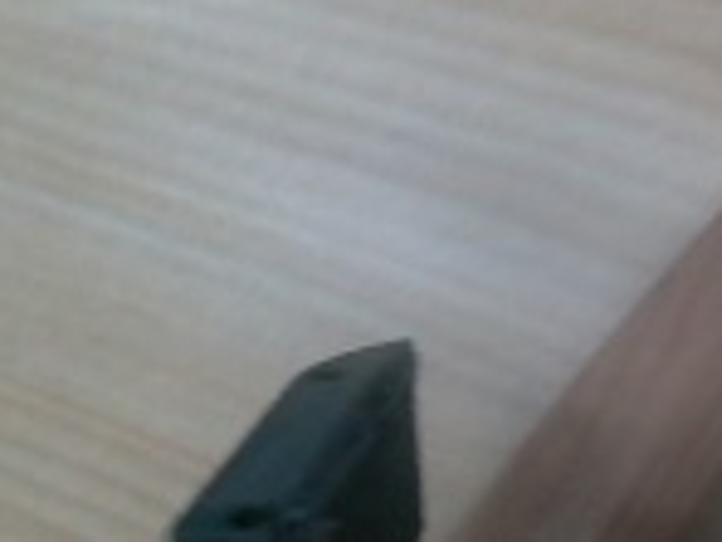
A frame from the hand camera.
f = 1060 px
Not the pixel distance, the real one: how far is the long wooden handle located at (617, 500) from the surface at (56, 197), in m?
0.101 metres.
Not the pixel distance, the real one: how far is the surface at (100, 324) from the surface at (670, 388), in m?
0.084 metres.
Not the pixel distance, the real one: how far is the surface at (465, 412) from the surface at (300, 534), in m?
0.077 metres.
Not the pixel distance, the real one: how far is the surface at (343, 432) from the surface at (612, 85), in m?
0.099 metres.
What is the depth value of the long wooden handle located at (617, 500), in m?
0.128 metres.
